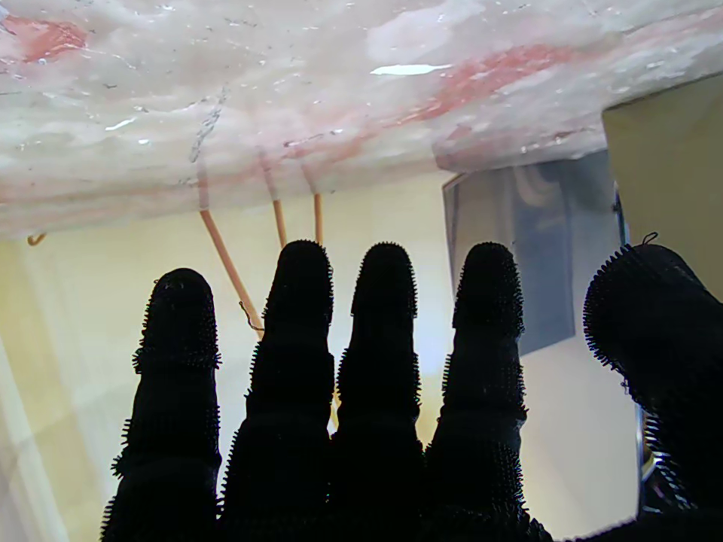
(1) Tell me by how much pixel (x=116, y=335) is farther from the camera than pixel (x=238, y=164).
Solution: Approx. 0.174 m.
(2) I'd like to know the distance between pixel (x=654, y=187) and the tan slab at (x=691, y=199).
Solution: Approx. 0.034 m.
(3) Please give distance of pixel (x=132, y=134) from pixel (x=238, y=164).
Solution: Approx. 0.103 m.
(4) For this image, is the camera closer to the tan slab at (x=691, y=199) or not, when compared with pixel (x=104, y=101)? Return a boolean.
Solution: False
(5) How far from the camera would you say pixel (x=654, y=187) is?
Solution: Approx. 0.417 m.
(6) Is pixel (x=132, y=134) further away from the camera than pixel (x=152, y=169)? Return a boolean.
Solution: False
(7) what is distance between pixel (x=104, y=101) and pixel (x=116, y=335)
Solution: Approx. 0.388 m.
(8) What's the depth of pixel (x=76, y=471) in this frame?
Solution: Approx. 0.430 m.
